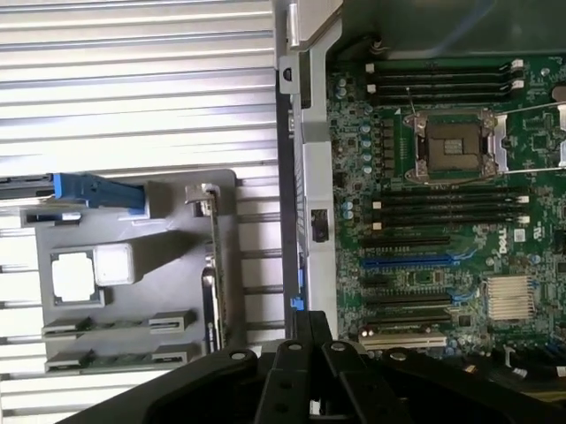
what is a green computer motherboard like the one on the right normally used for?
it connects a computer's parts so they can work together.
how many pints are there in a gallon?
there are eight pints in a gallon.
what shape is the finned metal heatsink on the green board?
roughly square
which is nearer, the spot at (309, 296) or the ram at (116, 359)
The spot at (309, 296)
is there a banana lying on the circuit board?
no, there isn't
